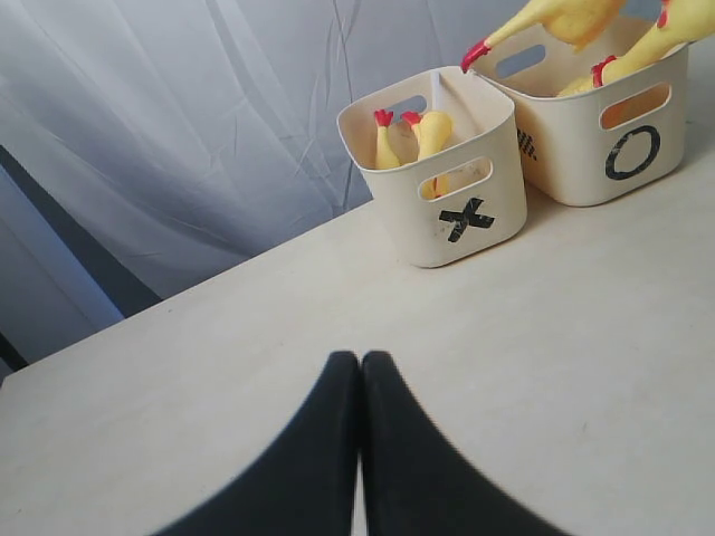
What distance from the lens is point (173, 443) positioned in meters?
0.56

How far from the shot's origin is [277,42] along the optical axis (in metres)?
0.81

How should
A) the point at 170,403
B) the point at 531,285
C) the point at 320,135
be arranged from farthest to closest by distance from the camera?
the point at 320,135
the point at 170,403
the point at 531,285

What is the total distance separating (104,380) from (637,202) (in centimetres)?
66.5

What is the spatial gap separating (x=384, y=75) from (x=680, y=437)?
66.1cm

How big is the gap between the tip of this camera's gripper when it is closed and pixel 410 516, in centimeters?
5.8

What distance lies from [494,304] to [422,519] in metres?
0.52

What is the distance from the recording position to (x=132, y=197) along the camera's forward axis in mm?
952

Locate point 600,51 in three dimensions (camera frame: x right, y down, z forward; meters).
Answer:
(0.315, -0.246, 0.717)

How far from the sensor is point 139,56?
0.79 m

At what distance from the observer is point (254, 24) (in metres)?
0.79

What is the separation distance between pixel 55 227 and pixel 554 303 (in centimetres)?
86.5

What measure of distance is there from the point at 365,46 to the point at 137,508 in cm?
67.7

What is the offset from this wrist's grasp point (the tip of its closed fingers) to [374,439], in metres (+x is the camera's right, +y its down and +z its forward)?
(0.001, -0.002, -0.037)

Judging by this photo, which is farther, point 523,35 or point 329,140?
point 329,140

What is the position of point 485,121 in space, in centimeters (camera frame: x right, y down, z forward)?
(15.8, -14.9, 67.8)

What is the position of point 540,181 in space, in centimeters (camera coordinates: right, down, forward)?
(22.2, -7.4, 66.8)

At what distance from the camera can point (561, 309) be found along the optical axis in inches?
20.67

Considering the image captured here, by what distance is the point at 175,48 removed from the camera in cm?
79.0

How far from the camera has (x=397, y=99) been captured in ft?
2.48

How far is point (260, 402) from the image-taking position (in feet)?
1.85

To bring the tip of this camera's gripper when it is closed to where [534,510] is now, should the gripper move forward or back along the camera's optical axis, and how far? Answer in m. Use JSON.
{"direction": "forward", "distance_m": 0.270}

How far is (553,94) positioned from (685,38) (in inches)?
11.85

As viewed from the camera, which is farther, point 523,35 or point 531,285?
point 523,35

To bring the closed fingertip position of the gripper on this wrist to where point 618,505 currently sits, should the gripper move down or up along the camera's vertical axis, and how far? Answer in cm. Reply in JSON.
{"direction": "down", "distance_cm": 14.5}

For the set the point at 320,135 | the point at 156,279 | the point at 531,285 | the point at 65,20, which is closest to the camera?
the point at 531,285

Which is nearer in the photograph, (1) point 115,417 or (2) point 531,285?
(2) point 531,285
